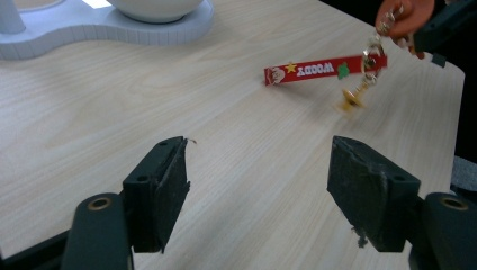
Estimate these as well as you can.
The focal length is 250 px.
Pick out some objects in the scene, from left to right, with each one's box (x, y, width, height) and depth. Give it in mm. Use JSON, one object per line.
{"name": "light blue plastic stand", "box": [0, 0, 214, 60], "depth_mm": 210}
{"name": "red strap", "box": [264, 54, 123, 32], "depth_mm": 230}

